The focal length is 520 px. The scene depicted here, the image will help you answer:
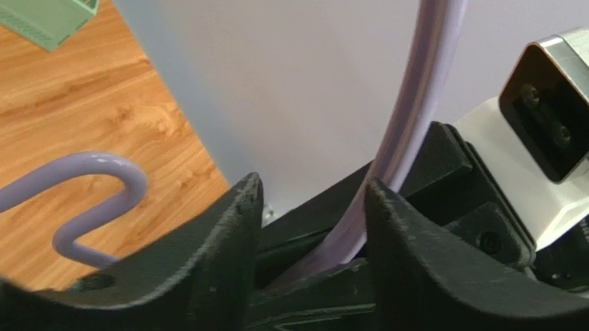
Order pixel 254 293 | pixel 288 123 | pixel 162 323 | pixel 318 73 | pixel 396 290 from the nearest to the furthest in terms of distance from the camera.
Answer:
pixel 162 323 → pixel 396 290 → pixel 254 293 → pixel 318 73 → pixel 288 123

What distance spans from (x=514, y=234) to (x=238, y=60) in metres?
0.601

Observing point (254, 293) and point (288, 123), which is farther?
point (288, 123)

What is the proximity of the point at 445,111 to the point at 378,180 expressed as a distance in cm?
54.6

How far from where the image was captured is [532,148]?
19.4 centimetres

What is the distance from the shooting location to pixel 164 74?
0.779m

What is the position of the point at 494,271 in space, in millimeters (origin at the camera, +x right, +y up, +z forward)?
(33, -17, 86)

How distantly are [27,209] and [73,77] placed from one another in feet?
0.592

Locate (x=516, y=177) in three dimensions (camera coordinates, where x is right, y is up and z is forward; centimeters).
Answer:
(8.5, -0.4, 19.5)

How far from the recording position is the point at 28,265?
505 mm

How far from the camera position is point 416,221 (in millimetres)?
111

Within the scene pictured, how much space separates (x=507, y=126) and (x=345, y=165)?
1.778ft

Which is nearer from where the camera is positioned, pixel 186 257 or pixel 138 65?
pixel 186 257

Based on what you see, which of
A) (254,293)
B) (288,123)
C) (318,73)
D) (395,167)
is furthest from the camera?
(288,123)

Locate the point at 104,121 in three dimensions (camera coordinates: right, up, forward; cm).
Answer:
(-23.2, 5.5, 64.0)

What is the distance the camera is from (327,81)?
69.7 cm

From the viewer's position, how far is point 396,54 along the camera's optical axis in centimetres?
64.8

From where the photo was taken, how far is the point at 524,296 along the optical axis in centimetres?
7.0

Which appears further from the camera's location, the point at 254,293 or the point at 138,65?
the point at 138,65

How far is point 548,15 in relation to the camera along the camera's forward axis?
56.5 centimetres

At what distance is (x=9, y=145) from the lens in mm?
531

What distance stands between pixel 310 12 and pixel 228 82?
0.164 metres

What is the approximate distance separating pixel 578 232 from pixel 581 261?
0.045 feet
